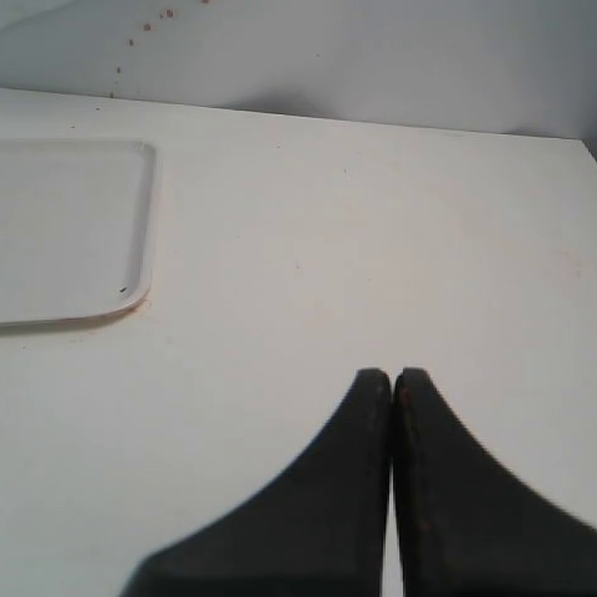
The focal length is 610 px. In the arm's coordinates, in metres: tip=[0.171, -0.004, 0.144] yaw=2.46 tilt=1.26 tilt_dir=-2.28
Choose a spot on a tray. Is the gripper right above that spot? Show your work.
Tray: pixel (60, 229)
Spot straight below the gripper: below the picture
Offset right in the picture ≈ -0.222 m
Offset up in the picture ≈ 0.312 m
Picture right, in the arm's axes = (cos(yaw), sin(yaw)) = (cos(2.46), sin(2.46)) = (-0.777, 0.630)
Picture up, in the arm's axes = (-sin(yaw), cos(yaw)) = (-0.630, -0.777)
Move = offset right * picture right + offset up * picture up = -0.222 * (-0.777, 0.630) + 0.312 * (-0.630, -0.777) = (-0.024, -0.382) m
New position = tip + move = (0.171, -0.004) + (-0.024, -0.382) = (0.147, -0.386) m
Distance to move = sqrt((-0.024)^2 + (-0.382)^2) = 0.383 m
Lined up (within 0.02 m)? 0.383 >= 0.02, so no
